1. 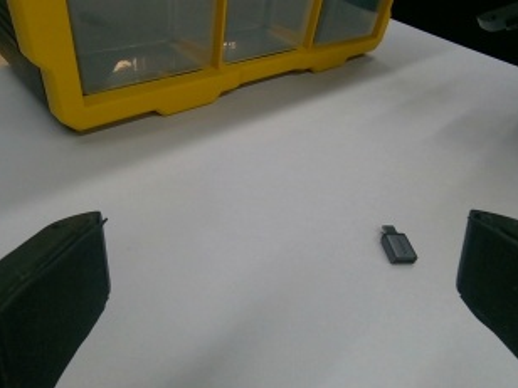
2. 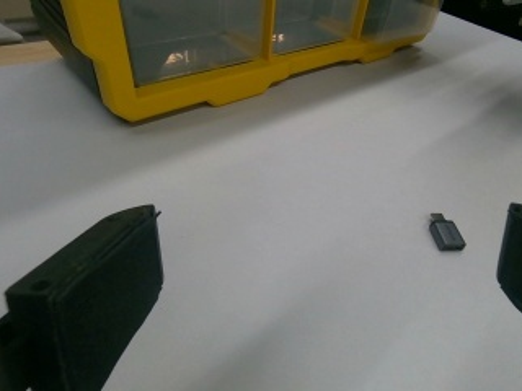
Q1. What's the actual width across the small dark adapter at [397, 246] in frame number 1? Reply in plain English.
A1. Measured across, the small dark adapter at [397, 246] in frame number 1 comes to 0.016 m.

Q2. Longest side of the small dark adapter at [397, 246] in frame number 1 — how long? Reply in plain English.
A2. The overall length of the small dark adapter at [397, 246] in frame number 1 works out to 0.025 m.

